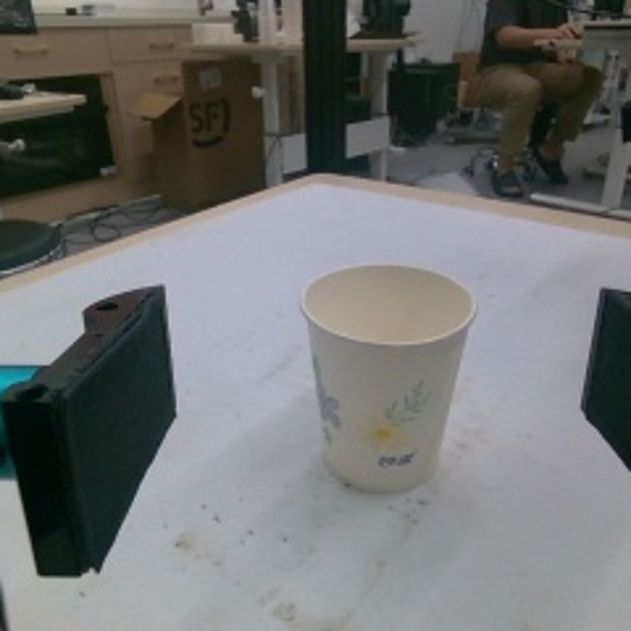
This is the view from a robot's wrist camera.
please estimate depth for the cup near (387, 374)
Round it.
21 cm
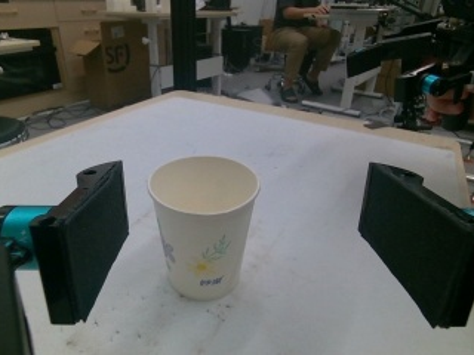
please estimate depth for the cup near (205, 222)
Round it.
18 cm
